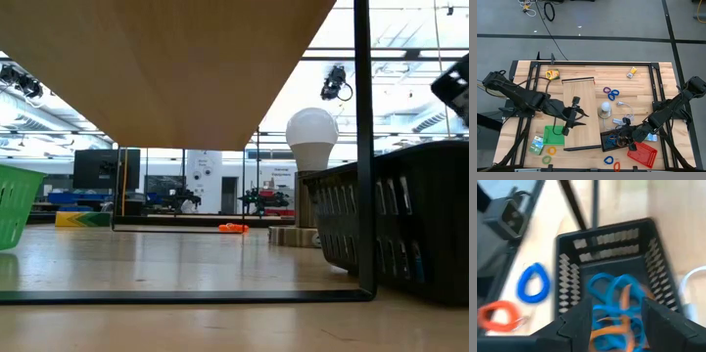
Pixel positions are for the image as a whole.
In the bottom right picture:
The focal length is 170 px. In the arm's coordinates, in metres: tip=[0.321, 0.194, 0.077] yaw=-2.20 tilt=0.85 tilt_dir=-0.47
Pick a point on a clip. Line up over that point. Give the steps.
Clip: pixel (622, 300)
Where the gripper would land: (625, 322)
Error right in the image ~ -0.002 m
Error up in the image ~ 0.023 m
Image right, in the arm's axes = (cos(yaw), sin(yaw)) = (cos(-2.20), sin(-2.20)) = (-0.589, -0.808)
Image up, in the arm's axes = (-sin(yaw), cos(yaw)) = (0.808, -0.589)
Move = error right * image right + error up * image up = -0.002 * (-0.589, -0.808) + 0.023 * (0.808, -0.589) = (0.020, -0.012) m
New position = tip + move = (0.321, 0.194) + (0.020, -0.012) = (0.341, 0.182) m
Distance to move = sqrt(0.020**2 + (-0.012)**2) = 0.023 m
Lined up already (within 0.02 m)? 0.023 >= 0.02, so no
